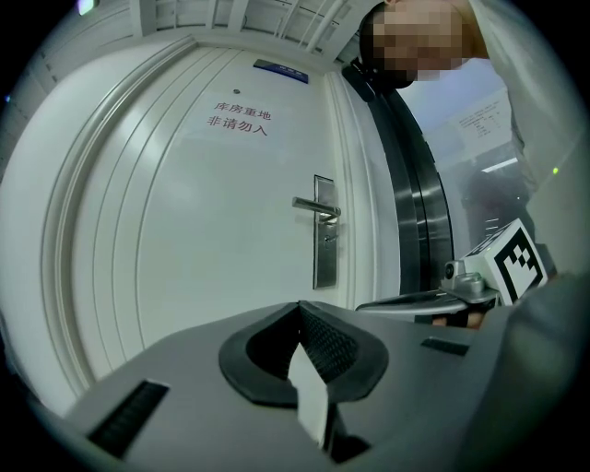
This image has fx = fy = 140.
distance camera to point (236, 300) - 28.2 centimetres.
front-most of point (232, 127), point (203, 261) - Point (203, 261).
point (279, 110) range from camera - 39.8 centimetres.
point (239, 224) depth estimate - 30.8 centimetres.
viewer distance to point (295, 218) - 36.3 centimetres.
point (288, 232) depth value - 35.1 centimetres.
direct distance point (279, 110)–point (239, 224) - 43.8 centimetres.
